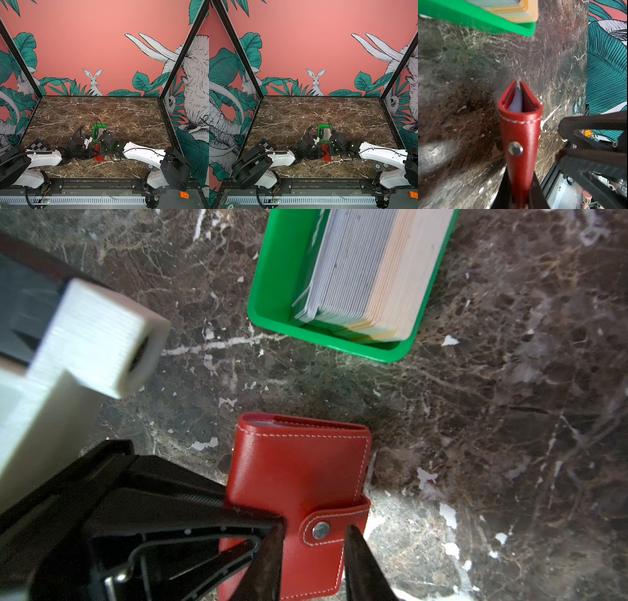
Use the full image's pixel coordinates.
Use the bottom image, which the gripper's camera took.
Taken left-right from the claw, the green tray at x=271, y=286 is located 23 millimetres to the left.
Seen from the gripper's frame, the fingertips reach the credit cards at x=370, y=266 by moving 30 millimetres to the right, 99 millimetres up and 60 millimetres forward.
Aligning the fingers with the green tray at x=271, y=286, as seen in the wrist camera, takes a vertical move of 92 millimetres up.
For the fingertips to be even with the green tray at x=271, y=286, the arm must advance 94 millimetres.
